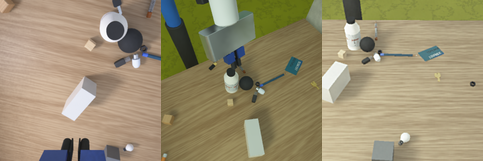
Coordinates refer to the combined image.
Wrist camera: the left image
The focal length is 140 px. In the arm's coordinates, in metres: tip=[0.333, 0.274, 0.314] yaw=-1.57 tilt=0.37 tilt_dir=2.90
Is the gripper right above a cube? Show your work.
Cube: at (90, 44)
Where the gripper would land: (92, 54)
Offset right in the image ≈ -0.006 m
Offset up in the image ≈ 0.032 m
Image right, in the arm's axes = (cos(yaw), sin(yaw)) = (cos(-1.57), sin(-1.57)) = (0.001, -1.000)
Image up, in the arm's axes = (-sin(yaw), cos(yaw)) = (1.000, 0.001)
Move = offset right × image right + offset up × image up = -0.006 × (0.001, -1.000) + 0.032 × (1.000, 0.001) = (0.032, 0.006) m
Goal = tip + move = (0.333, 0.274) + (0.032, 0.006) = (0.365, 0.280) m
Length of the move = √(0.032² + 0.006²) = 0.033 m
Lined up (within 0.02 m)? 0.033 ≥ 0.02, so no
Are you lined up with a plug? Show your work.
Plug: at (121, 61)
Where the gripper would land: (92, 54)
Offset right in the image ≈ 0.078 m
Offset up in the image ≈ -0.013 m
Image right, in the arm's axes = (cos(yaw), sin(yaw)) = (cos(-1.57), sin(-1.57)) = (0.001, -1.000)
Image up, in the arm's axes = (-sin(yaw), cos(yaw)) = (1.000, 0.001)
Move = offset right × image right + offset up × image up = 0.078 × (0.001, -1.000) + (-0.013) × (1.000, 0.001) = (-0.013, -0.078) m
Goal = tip + move = (0.333, 0.274) + (-0.013, -0.078) = (0.320, 0.196) m
Length of the move = √((-0.013)² + (-0.078)²) = 0.079 m
Lined up (within 0.02 m)? 0.079 ≥ 0.02, so no
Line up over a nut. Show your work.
Nut: at (145, 50)
Where the gripper would land: (92, 54)
Offset right in the image ≈ 0.134 m
Offset up in the image ≈ 0.017 m
Image right, in the arm's axes = (cos(yaw), sin(yaw)) = (cos(-1.57), sin(-1.57)) = (0.001, -1.000)
Image up, in the arm's axes = (-sin(yaw), cos(yaw)) = (1.000, 0.001)
Move = offset right × image right + offset up × image up = 0.134 × (0.001, -1.000) + 0.017 × (1.000, 0.001) = (0.017, -0.134) m
Goal = tip + move = (0.333, 0.274) + (0.017, -0.134) = (0.350, 0.140) m
Length of the move = √(0.017² + (-0.134)²) = 0.135 m
Lined up before moving (within 0.02 m)? 0.135 ≥ 0.02, so no
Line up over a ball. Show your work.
Ball: at (131, 41)
Where the gripper would land: (92, 54)
Offset right in the image ≈ 0.086 m
Offset up in the image ≈ 0.049 m
Image right, in the arm's axes = (cos(yaw), sin(yaw)) = (cos(-1.57), sin(-1.57)) = (0.001, -1.000)
Image up, in the arm's axes = (-sin(yaw), cos(yaw)) = (1.000, 0.001)
Move = offset right × image right + offset up × image up = 0.086 × (0.001, -1.000) + 0.049 × (1.000, 0.001) = (0.049, -0.086) m
Goal = tip + move = (0.333, 0.274) + (0.049, -0.086) = (0.382, 0.188) m
Length of the move = √(0.049² + (-0.086)²) = 0.099 m
Lined up before moving (within 0.02 m)? 0.099 ≥ 0.02, so no
